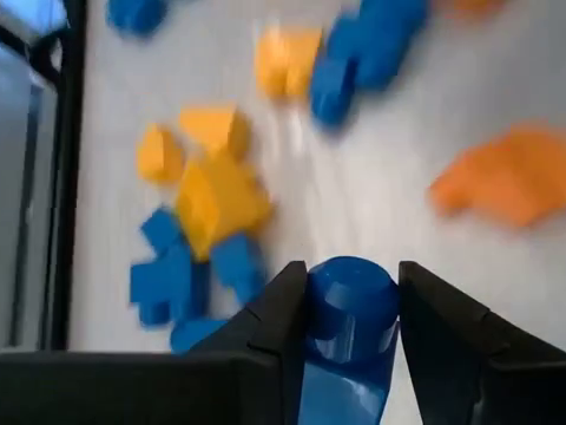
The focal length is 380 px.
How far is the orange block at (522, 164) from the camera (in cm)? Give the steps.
Physical size ≈ 6.2 cm
Endpoints: (507, 133), (548, 214)
Apparent size = sqrt((548 - 507)^2 + (214 - 133)^2) = 91 px
Depth = focal length * physical size / apparent size = 380 * 6.2 / 91 = 25.9 cm
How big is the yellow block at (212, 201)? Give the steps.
Physical size ≈ 7.6 cm
Endpoints: (179, 219), (255, 178)
Apparent size = sqrt((255 - 179)^2 + (219 - 178)^2) = 86 px
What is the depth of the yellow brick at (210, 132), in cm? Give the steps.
Physical size ≈ 6.1 cm
Endpoints: (184, 132), (249, 132)
Apparent size = 249 - 184 = 65 px
Depth = focal length * physical size / apparent size = 380 * 6.1 / 65 = 35.7 cm
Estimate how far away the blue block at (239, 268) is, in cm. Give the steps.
Physical size ≈ 3.8 cm
Endpoints: (219, 280), (260, 257)
Apparent size = sqrt((260 - 219)^2 + (280 - 257)^2) = 47 px
Depth = focal length * physical size / apparent size = 380 * 3.8 / 47 = 30.7 cm
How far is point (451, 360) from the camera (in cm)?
6.8
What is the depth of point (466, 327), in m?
0.07
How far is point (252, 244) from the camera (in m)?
0.32
